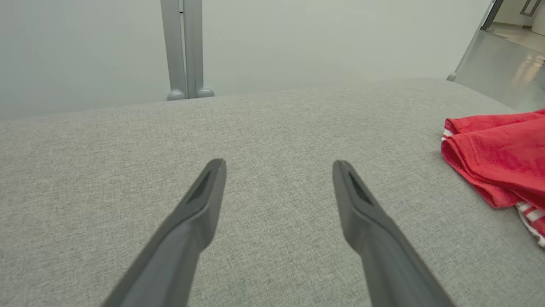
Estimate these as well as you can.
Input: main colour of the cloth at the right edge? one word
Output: red
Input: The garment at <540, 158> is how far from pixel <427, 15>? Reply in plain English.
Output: Best guess: 0.750m.
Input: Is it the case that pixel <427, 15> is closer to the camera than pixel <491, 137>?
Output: No.
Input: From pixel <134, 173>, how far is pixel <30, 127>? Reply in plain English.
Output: roughly 0.144m
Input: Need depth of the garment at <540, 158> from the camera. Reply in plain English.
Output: Around 0.236m.
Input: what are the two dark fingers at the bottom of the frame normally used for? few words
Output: gripping and picking things up
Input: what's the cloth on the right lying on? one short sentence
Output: The cloth is lying on a grey textured surface.
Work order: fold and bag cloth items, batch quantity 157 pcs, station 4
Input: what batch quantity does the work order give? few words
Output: 157 pcs
